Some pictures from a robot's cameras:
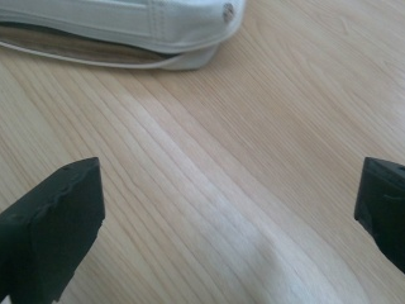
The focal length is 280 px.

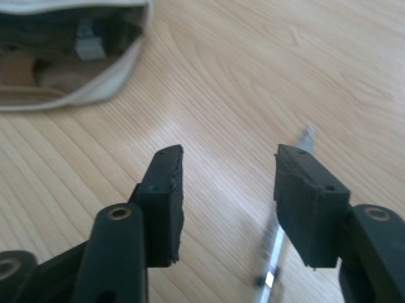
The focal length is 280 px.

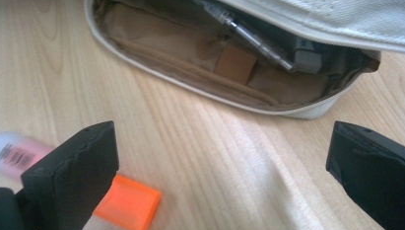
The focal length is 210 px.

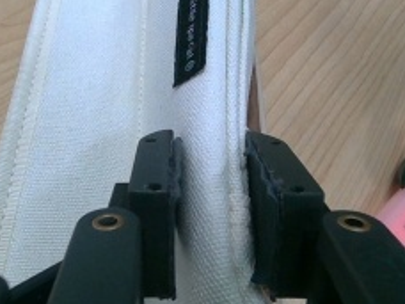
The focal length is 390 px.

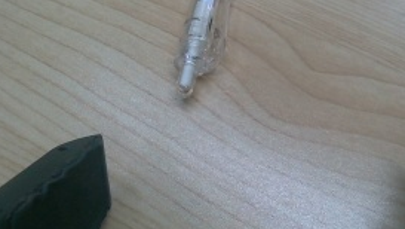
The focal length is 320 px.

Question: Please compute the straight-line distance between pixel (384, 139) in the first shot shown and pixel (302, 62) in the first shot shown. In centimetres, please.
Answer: 7.9 cm

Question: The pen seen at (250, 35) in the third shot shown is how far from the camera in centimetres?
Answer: 15.8 cm

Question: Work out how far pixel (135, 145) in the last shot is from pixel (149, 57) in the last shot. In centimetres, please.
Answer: 3.6 cm

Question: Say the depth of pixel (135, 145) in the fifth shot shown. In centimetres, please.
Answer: 10.9 cm

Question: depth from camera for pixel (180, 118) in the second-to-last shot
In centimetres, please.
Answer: 12.5 cm

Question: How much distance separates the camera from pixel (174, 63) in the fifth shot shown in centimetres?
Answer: 12.3 cm

